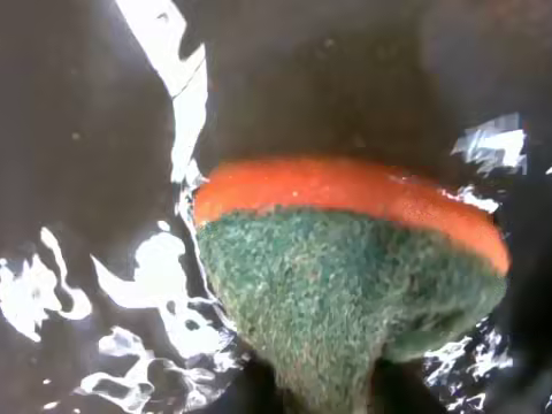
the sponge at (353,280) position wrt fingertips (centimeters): right: 0.5; up: 2.9; back: 1.4
